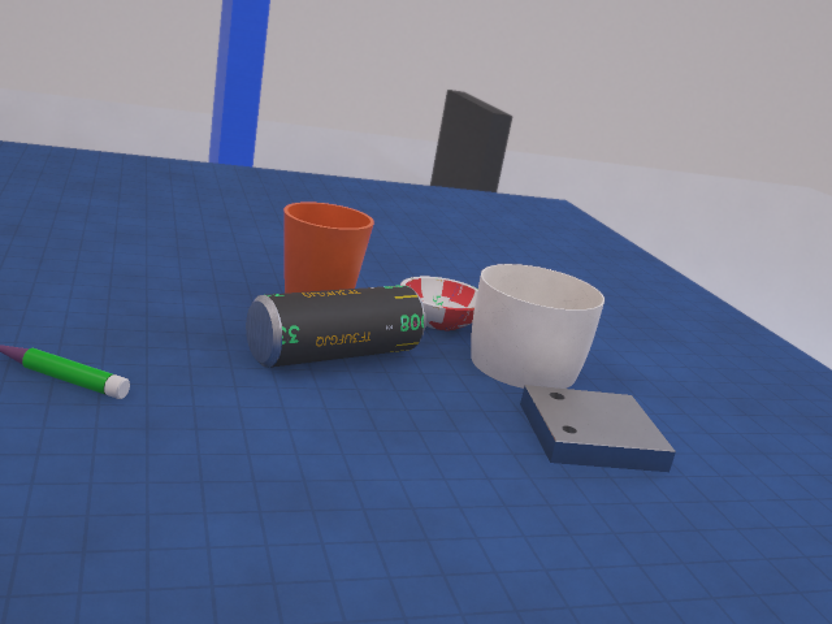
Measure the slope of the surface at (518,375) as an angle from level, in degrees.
80
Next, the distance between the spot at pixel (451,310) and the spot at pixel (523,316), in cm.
9.4
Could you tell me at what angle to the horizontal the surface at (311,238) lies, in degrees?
83
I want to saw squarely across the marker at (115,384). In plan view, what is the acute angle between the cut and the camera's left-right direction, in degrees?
75
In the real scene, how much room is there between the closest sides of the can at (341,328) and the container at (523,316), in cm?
4.1
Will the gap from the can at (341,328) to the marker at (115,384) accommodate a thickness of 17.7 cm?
No.
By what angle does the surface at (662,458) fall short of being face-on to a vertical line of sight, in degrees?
90
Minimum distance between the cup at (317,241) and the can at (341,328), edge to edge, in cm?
1.6
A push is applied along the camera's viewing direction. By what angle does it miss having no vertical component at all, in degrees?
21
